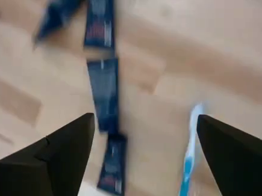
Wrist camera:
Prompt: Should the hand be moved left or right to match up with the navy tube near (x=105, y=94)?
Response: Left, I think.

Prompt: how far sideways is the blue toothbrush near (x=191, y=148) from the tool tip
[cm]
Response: Should be 7.3 cm right.

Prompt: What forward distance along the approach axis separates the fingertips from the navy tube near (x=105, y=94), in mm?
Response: 144 mm from the fingertips.

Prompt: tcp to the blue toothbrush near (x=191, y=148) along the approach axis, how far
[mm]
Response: 117 mm forward.

